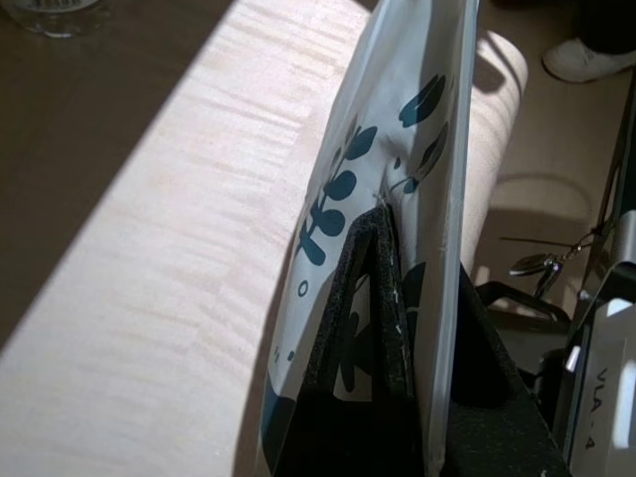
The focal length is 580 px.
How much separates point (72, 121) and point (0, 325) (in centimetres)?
11.9

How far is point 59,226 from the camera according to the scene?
308 millimetres

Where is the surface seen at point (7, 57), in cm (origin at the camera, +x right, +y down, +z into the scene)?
(-17.8, -10.4, 34.2)

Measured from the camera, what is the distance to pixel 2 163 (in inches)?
12.46

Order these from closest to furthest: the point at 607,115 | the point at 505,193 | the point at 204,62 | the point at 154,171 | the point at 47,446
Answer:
1. the point at 47,446
2. the point at 154,171
3. the point at 204,62
4. the point at 505,193
5. the point at 607,115

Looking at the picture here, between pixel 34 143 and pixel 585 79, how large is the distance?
1.465 metres

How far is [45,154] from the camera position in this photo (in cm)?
32.2

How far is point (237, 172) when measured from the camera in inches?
13.28

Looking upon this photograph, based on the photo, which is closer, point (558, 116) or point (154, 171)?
point (154, 171)

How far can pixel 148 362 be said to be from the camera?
28.8 cm

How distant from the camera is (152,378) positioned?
285mm

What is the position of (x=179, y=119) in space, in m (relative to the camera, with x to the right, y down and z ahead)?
(-0.080, -0.070, 0.345)

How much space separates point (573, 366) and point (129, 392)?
1.127 ft

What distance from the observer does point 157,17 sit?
1.216 ft

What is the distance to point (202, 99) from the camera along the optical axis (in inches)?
13.88

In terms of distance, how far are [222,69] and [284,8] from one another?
6.7cm

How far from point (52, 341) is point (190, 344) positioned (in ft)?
0.213

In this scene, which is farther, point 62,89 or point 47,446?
point 62,89

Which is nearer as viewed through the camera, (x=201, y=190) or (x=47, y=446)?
(x=47, y=446)

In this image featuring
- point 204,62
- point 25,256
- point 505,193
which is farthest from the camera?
point 505,193

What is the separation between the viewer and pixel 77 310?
29.2 centimetres

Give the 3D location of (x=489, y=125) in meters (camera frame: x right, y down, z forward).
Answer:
(0.114, -0.075, 0.382)

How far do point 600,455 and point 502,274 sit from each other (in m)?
0.845
